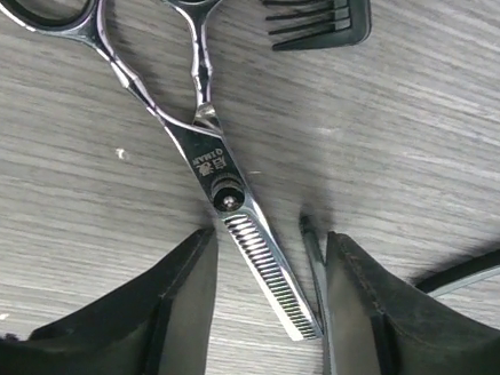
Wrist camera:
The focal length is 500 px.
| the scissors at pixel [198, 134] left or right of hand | left |
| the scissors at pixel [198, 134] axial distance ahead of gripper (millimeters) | 10 |
